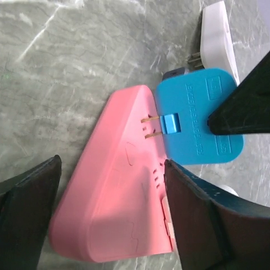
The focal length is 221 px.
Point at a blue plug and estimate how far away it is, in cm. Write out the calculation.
Position in the image: (196, 121)
Edge pixels: (193, 71), (206, 163)
Size in pixels = √((206 − 193)² + (163 − 71)²) = 93 px
Physical size ≈ 6.4 cm
Depth = focal length × physical size ÷ size in pixels = 221 × 6.4 ÷ 93 = 15.2 cm
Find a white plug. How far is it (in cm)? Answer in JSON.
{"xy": [217, 42], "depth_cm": 27.3}
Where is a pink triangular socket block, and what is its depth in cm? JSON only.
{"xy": [115, 214], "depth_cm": 12.7}
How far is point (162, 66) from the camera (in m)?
0.257
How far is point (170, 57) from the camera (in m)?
0.272
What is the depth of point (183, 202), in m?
0.098
